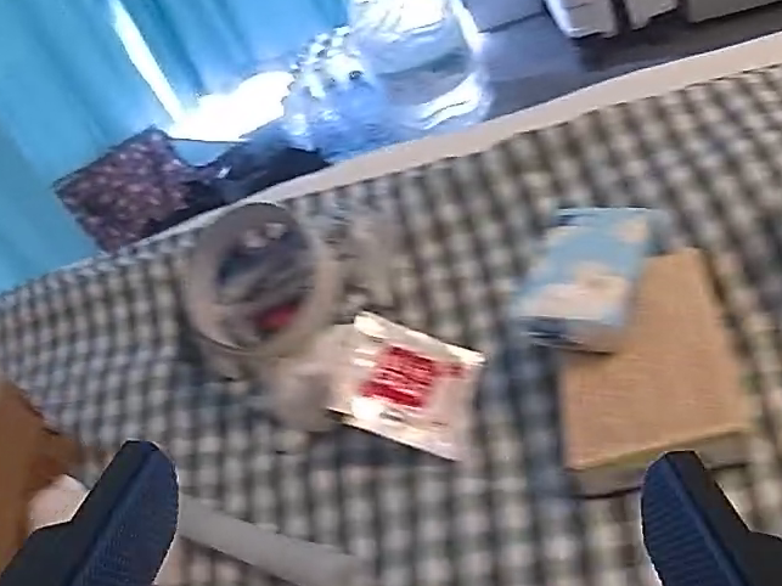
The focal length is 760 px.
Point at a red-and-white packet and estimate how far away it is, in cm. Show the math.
Pixel: (406, 383)
Edges: (332, 360), (471, 409)
Size in the image = √((471 - 332)² + (409 - 360)²) = 147 px
Actual size ≈ 7.3 cm
Distance = focal length × actual size / size in the image = 760 × 7.3 / 147 = 37.7 cm
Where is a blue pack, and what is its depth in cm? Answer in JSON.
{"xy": [589, 279], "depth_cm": 32.8}
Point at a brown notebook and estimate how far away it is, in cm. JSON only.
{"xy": [656, 399], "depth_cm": 29.7}
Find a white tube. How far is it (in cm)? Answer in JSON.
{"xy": [277, 551], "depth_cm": 34.1}
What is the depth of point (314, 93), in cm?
165.6
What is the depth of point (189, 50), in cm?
209.4
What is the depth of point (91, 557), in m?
0.081
